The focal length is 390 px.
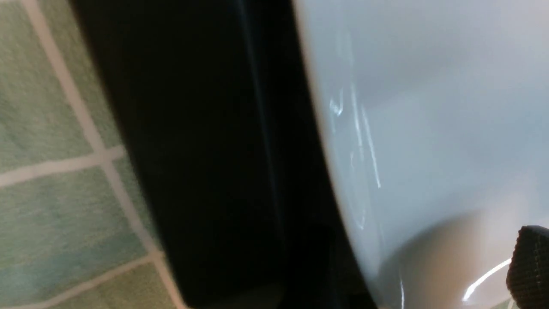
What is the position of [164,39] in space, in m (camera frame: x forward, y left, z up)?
(0.062, 0.018, 0.019)

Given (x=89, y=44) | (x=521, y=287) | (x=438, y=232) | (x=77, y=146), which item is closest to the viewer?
(x=89, y=44)

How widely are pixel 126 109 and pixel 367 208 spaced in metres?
0.085

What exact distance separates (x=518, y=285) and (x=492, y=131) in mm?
48

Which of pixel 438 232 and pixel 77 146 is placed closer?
pixel 77 146

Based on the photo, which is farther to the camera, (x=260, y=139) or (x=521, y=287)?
(x=521, y=287)

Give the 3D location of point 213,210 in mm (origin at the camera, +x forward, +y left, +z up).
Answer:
(79, 13, -11)

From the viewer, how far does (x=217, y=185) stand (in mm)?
77

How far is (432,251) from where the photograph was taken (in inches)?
5.53

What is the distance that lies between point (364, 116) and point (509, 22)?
4.8 centimetres

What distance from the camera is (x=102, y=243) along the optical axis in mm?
110

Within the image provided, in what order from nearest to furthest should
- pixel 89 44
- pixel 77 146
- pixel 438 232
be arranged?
pixel 89 44 < pixel 77 146 < pixel 438 232

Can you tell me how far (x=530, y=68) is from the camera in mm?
118

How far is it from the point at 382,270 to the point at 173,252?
8.5 cm

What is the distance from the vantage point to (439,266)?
0.144 meters

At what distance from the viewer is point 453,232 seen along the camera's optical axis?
0.139 m

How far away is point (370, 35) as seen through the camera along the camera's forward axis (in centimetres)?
10.1

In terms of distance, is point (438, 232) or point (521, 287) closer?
point (521, 287)

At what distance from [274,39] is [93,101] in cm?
4.5

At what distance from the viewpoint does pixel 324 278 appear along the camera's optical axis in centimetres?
9.0

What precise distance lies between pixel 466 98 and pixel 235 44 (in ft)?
0.272

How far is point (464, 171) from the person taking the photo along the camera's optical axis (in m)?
0.130

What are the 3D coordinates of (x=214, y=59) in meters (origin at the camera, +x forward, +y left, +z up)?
(0.065, 0.010, 0.017)
